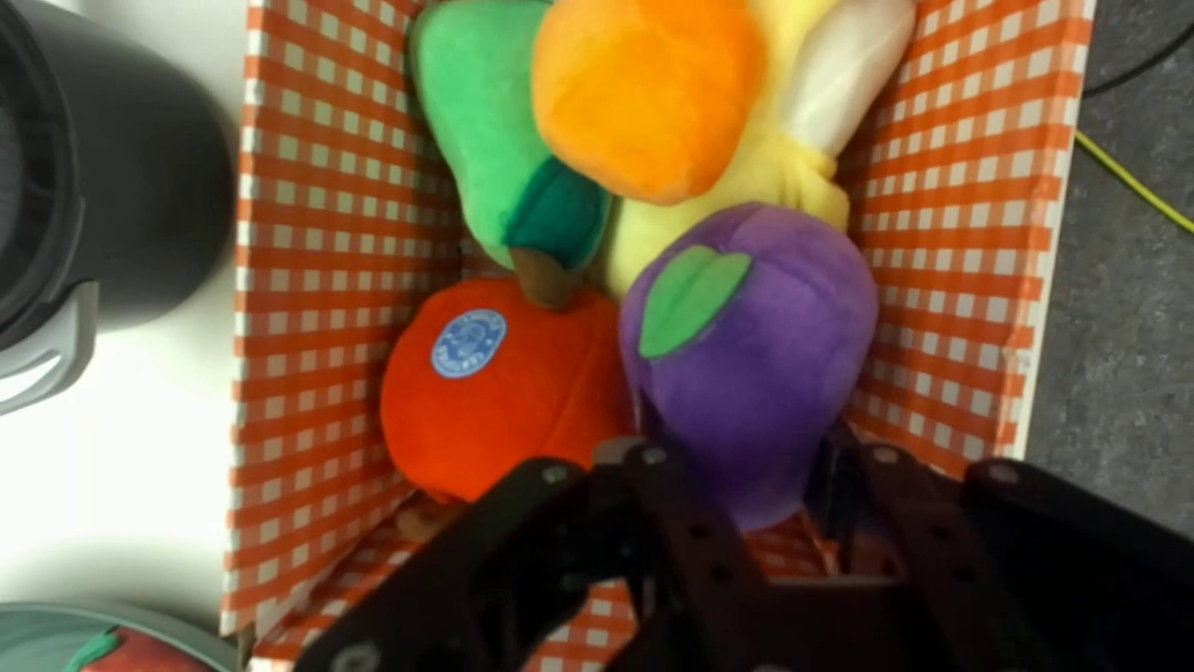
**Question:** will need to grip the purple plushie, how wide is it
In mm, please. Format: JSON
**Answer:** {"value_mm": 55}

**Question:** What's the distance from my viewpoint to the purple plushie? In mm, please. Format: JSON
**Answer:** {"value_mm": 135}

